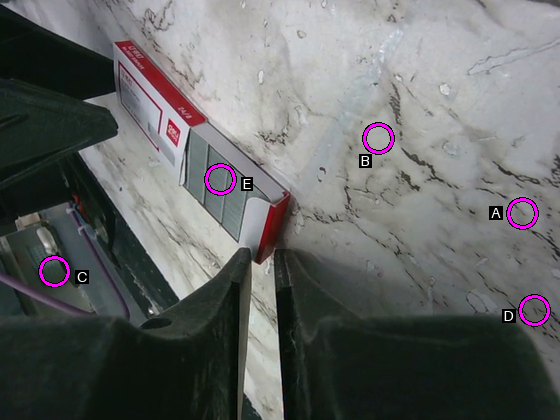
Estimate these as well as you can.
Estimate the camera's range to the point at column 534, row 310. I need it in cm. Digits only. 8.5
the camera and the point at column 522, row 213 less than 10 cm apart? Yes.
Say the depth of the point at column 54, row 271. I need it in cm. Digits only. 218.6
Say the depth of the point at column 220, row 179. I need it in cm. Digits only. 14.9
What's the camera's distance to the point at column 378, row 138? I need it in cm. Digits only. 9.8
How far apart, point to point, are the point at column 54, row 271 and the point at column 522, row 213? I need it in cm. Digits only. 260.4
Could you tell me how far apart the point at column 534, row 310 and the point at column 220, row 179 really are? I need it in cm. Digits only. 11.5
